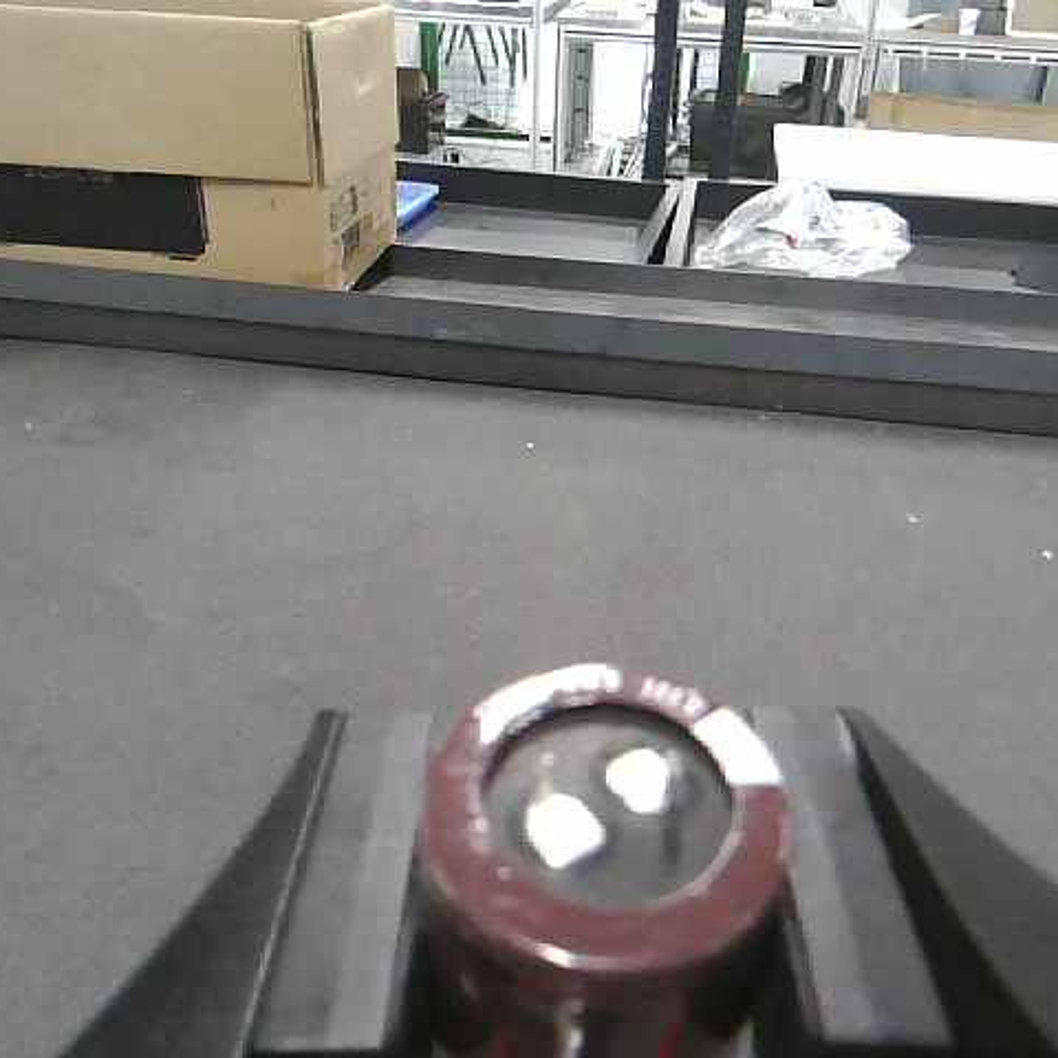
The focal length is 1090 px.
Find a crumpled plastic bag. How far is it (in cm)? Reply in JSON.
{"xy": [796, 228], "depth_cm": 162.0}
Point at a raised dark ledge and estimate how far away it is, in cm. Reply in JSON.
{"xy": [545, 331], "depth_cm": 97.3}
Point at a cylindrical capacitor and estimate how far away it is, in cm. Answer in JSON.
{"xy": [605, 821], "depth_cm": 8.7}
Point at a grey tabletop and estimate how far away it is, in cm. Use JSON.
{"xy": [173, 552], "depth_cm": 74.2}
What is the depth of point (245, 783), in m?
0.553
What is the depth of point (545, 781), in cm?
8.9
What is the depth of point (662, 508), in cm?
81.7
